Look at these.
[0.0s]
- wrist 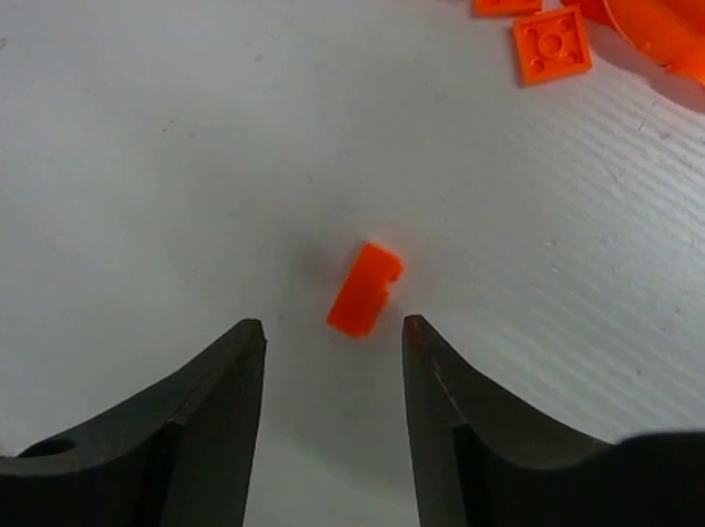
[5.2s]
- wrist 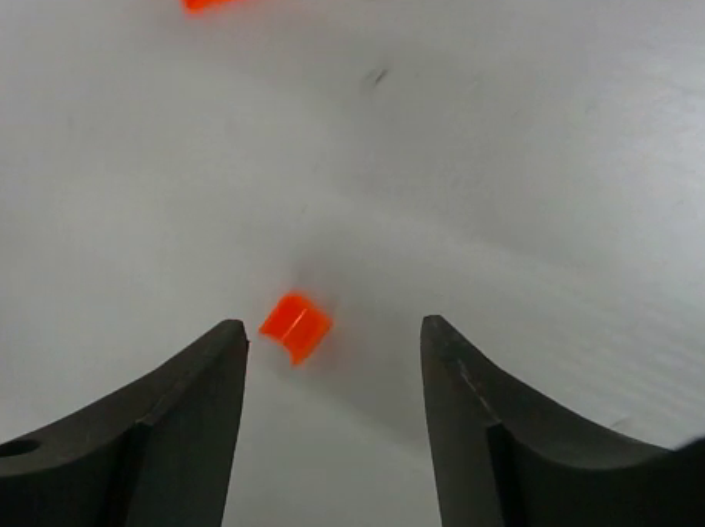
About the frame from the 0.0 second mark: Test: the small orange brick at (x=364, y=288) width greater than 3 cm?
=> no
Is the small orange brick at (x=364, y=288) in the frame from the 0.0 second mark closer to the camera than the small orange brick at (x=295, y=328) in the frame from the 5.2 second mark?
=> yes
